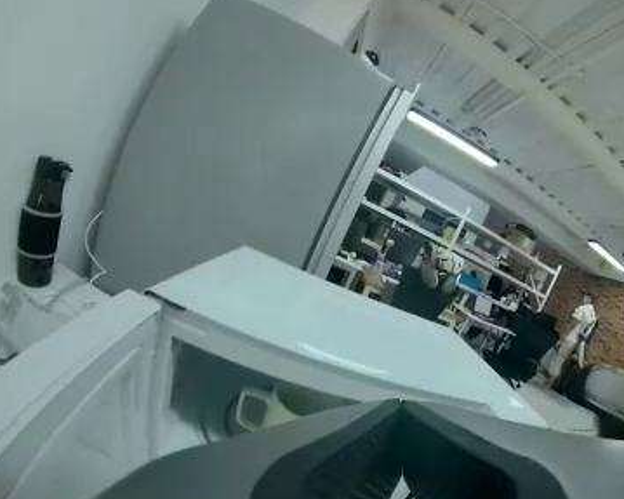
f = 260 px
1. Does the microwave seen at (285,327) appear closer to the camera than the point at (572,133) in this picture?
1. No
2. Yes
2.
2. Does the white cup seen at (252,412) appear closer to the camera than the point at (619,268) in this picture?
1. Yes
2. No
1.
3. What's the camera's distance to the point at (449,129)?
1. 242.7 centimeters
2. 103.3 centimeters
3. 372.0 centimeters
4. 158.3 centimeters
1.
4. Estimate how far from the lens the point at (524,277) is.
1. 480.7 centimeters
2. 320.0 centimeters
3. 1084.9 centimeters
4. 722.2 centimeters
2.
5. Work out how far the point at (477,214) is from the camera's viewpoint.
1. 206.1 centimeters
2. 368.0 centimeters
2.
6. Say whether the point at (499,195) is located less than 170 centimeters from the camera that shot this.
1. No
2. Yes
1.
